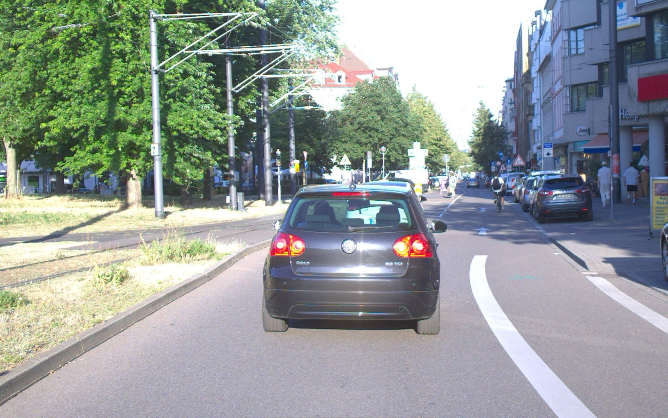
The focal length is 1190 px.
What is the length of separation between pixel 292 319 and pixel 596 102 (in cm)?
5959

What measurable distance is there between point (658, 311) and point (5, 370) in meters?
7.85

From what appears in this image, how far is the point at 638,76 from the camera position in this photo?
46766 mm

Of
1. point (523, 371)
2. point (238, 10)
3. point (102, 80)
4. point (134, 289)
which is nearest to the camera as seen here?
point (523, 371)

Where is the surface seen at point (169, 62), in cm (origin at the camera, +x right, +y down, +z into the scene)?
(-582, -508, 4280)

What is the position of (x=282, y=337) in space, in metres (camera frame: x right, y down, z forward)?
(-0.46, 1.23, 11.16)

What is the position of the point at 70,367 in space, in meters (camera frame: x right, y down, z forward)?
(-2.08, 1.28, 9.47)

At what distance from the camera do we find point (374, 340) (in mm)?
11117

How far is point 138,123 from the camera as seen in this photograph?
4378 cm

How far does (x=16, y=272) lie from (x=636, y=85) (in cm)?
4187

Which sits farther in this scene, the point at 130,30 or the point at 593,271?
the point at 130,30

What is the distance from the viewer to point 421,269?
1072 centimetres

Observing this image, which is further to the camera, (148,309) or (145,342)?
(148,309)

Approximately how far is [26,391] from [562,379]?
3.97 metres

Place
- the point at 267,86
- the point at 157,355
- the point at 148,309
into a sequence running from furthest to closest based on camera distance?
the point at 267,86, the point at 148,309, the point at 157,355

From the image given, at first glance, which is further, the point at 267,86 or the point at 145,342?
the point at 267,86

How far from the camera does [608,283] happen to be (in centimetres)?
1688

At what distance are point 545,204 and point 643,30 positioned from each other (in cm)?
1649

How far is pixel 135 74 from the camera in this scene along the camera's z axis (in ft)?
143

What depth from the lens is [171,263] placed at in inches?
774

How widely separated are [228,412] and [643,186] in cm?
4373

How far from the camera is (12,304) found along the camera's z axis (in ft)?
44.0

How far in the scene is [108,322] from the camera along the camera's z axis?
37.7 feet
